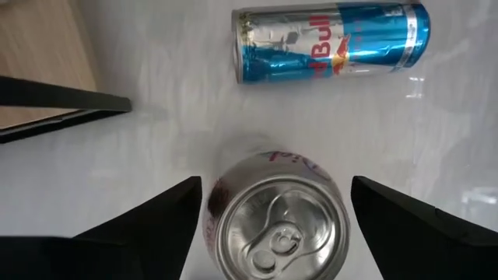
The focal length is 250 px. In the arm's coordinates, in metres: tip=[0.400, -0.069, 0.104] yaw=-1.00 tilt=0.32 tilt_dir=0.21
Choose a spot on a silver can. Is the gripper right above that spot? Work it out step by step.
Silver can: at (277, 221)
Where the gripper would land: (274, 186)
Error right in the picture ~ -0.002 m
Error up in the picture ~ -0.011 m
Picture right, in the arm's axes = (cos(yaw), sin(yaw)) = (cos(-1.00), sin(-1.00)) = (0.540, -0.841)
Picture up, in the arm's axes = (-sin(yaw), cos(yaw)) = (0.841, 0.540)
Move = error right * picture right + error up * picture up = -0.002 * (0.540, -0.841) + (-0.011) * (0.841, 0.540) = (-0.010, -0.004) m
Target = tip + move = (0.400, -0.069) + (-0.010, -0.004) = (0.390, -0.073) m
Length of the move = sqrt((-0.010)**2 + (-0.004)**2) = 0.011 m
Lined up (within 0.02 m)? 0.011 < 0.02, so yes
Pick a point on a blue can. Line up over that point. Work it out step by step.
Blue can: at (301, 42)
Where the gripper would land: (274, 186)
Error right in the picture ~ 0.029 m
Error up in the picture ~ 0.081 m
Picture right, in the arm's axes = (cos(yaw), sin(yaw)) = (cos(-1.00), sin(-1.00)) = (0.540, -0.841)
Picture up, in the arm's axes = (-sin(yaw), cos(yaw)) = (0.841, 0.540)
Move = error right * picture right + error up * picture up = 0.029 * (0.540, -0.841) + 0.081 * (0.841, 0.540) = (0.084, 0.019) m
Target = tip + move = (0.400, -0.069) + (0.084, 0.019) = (0.484, -0.050) m
Length of the move = sqrt(0.084**2 + 0.019**2) = 0.086 m
Lined up to begin with (within 0.02 m)? 0.086 >= 0.02, so no
